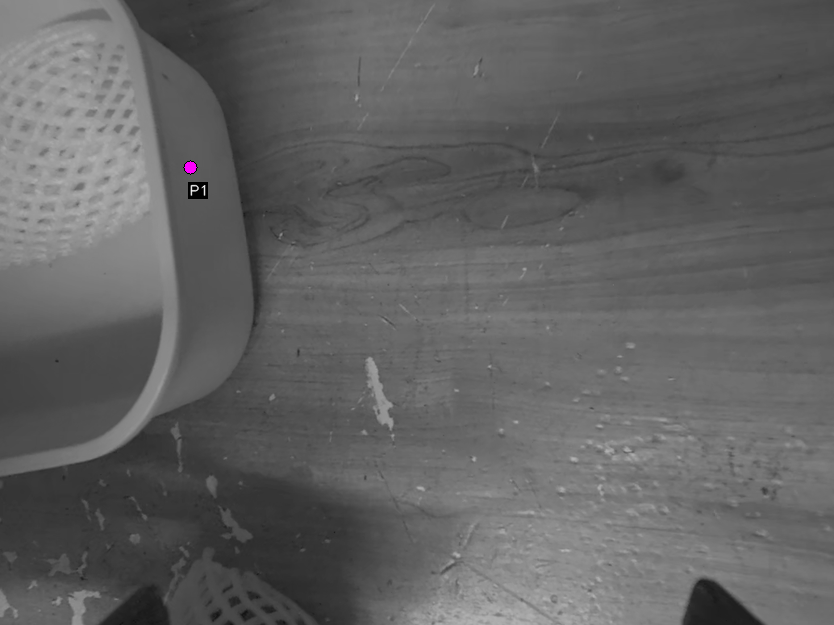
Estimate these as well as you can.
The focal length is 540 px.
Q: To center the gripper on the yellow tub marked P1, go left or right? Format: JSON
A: {"result": "left"}
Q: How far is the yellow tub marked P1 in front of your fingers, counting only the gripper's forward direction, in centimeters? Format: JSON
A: {"result_cm": 13.4}
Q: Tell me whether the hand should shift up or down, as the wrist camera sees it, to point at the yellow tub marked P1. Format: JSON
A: {"result": "up"}
